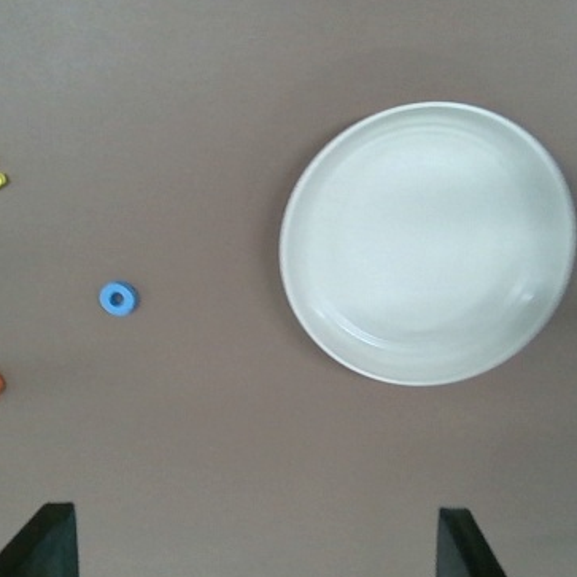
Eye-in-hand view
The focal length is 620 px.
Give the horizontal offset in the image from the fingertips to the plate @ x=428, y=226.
Close to 10.1 centimeters right.

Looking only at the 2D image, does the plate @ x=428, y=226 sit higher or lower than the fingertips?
The plate @ x=428, y=226 is higher in the 2D image.

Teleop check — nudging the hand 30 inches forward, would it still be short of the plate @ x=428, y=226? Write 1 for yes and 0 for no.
0

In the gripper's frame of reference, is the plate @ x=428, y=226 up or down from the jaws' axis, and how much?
The gripper should go 7.7 centimeters up.

